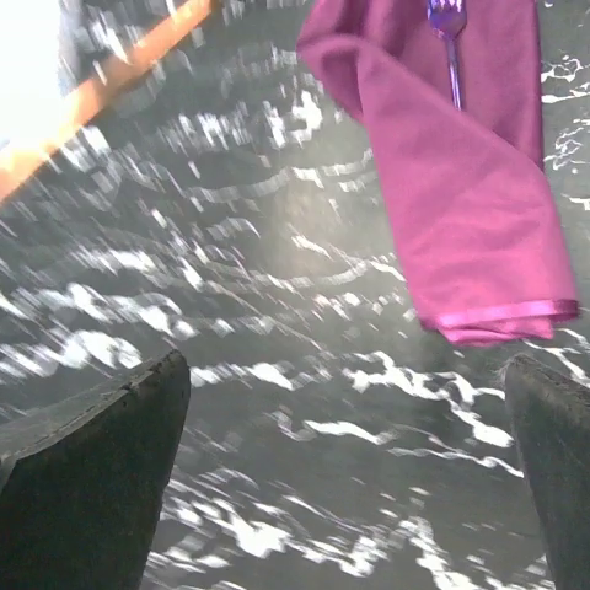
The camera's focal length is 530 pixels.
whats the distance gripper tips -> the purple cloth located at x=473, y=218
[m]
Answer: 0.204
